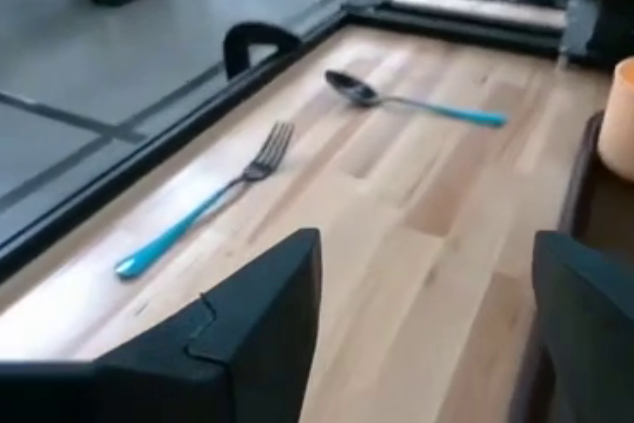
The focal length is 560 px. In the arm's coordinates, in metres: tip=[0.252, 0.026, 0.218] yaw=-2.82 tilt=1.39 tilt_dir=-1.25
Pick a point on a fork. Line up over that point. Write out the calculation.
Fork: pixel (177, 232)
Going straight down, the gripper lands: below the picture
Error right in the picture ≈ -0.169 m
Error up in the picture ≈ 0.265 m
Picture right, in the arm's axes = (cos(yaw), sin(yaw)) = (cos(-2.82), sin(-2.82)) = (-0.949, -0.316)
Picture up, in the arm's axes = (-sin(yaw), cos(yaw)) = (0.316, -0.949)
Move = error right × picture right + error up × picture up = -0.169 × (-0.949, -0.316) + 0.265 × (0.316, -0.949) = (0.244, -0.198) m
Goal = tip + move = (0.252, 0.026) + (0.244, -0.198) = (0.496, -0.172) m
Length of the move = √(0.244² + (-0.198)²) = 0.314 m
Lined up already (within 0.02 m)? 0.314 ≥ 0.02, so no
